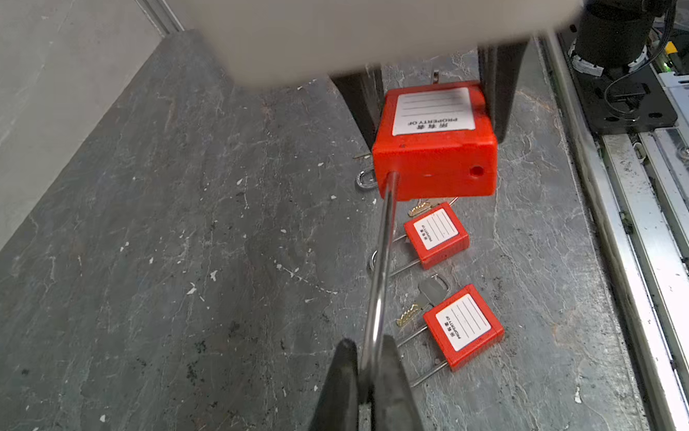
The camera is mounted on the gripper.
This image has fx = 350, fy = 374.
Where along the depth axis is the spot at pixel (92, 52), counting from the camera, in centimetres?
62.5 cm
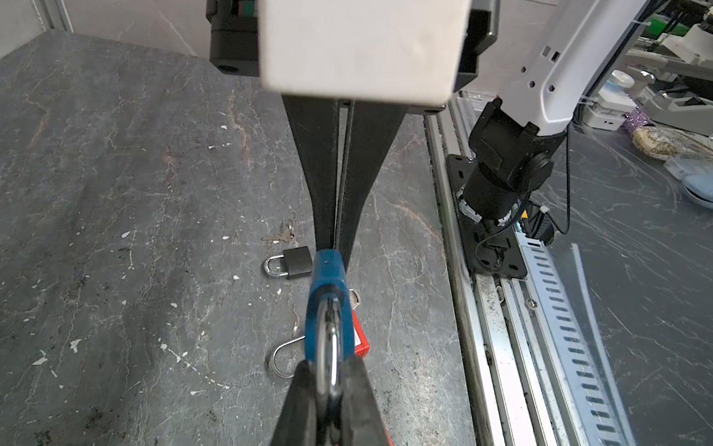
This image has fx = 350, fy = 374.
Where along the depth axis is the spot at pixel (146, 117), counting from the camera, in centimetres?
48.7 cm
